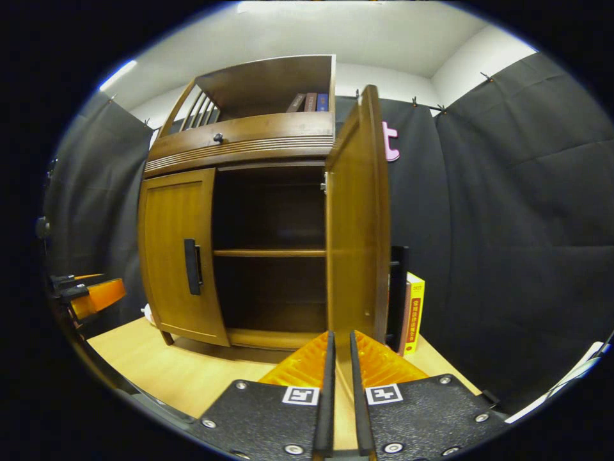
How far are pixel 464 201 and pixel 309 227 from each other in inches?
29.93

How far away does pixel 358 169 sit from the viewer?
0.189 m

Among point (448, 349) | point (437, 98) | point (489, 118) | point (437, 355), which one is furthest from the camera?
point (437, 98)

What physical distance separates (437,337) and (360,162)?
3.761 ft

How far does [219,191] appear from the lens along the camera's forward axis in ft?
1.633

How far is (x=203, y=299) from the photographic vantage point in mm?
441

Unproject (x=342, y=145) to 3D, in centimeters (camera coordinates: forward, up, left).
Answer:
(25.4, 13.2, -4.4)

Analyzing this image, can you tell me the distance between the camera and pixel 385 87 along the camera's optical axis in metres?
1.021

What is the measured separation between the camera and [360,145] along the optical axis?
7.06 inches

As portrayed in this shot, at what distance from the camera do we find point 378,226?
14.2 cm

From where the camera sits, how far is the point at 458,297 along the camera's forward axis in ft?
2.464

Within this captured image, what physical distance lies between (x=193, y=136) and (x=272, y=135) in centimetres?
24.2

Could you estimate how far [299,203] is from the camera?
2.528 ft

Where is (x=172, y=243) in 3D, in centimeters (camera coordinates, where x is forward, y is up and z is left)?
(44.5, -3.4, 35.0)

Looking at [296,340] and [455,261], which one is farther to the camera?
[455,261]

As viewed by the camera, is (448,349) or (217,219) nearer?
(217,219)

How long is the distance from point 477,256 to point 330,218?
0.797 metres
